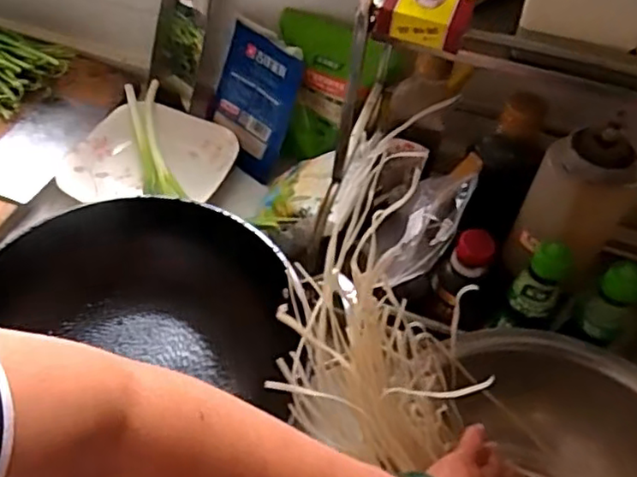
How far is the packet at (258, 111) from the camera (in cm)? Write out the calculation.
Endpoints: (276, 37), (239, 168)
Actual size ≈ 17.6 cm
Apparent size = √((276 - 239)² + (168 - 37)²) = 136 px
Focal length ≈ 630 px
Distance = focal length × actual size / apparent size = 630 × 17.6 / 136 = 81.5 cm
